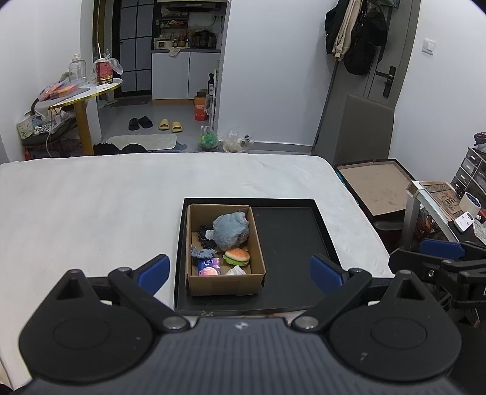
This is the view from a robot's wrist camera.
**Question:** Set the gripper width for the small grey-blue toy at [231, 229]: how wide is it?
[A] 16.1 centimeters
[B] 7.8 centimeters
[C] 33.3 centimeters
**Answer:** B

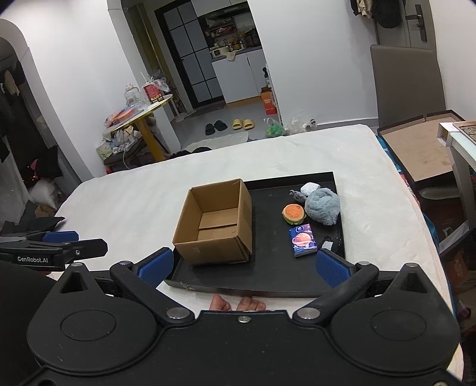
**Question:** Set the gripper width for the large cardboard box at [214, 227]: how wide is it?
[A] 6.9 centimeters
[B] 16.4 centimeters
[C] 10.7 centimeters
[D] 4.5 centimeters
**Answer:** B

